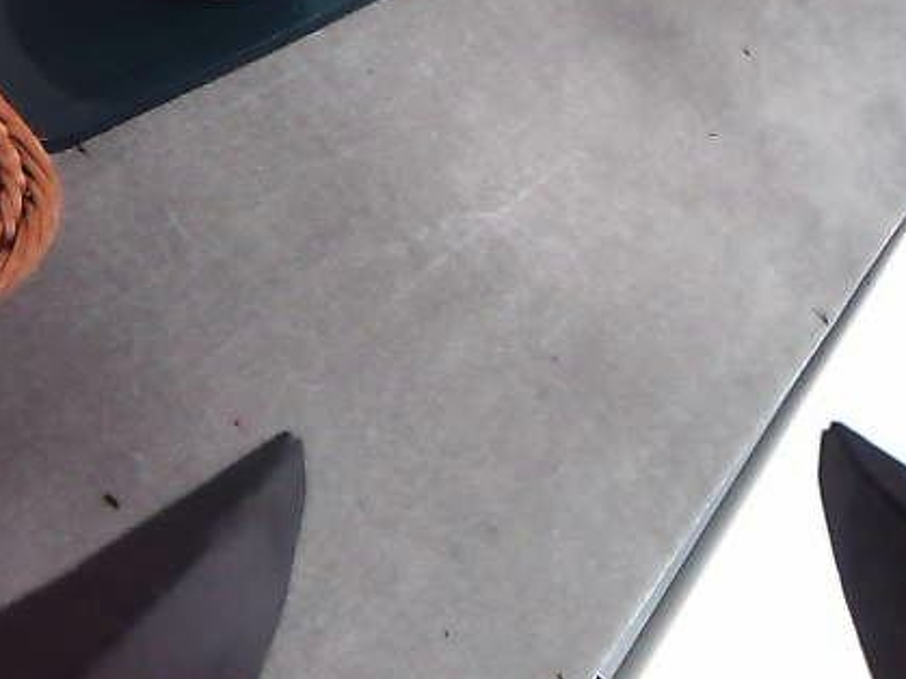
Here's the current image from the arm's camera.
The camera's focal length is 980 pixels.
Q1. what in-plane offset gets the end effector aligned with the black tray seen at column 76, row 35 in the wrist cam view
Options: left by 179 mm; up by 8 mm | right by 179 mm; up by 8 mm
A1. left by 179 mm; up by 8 mm

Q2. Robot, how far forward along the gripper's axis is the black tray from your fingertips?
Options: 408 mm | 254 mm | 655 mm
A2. 254 mm

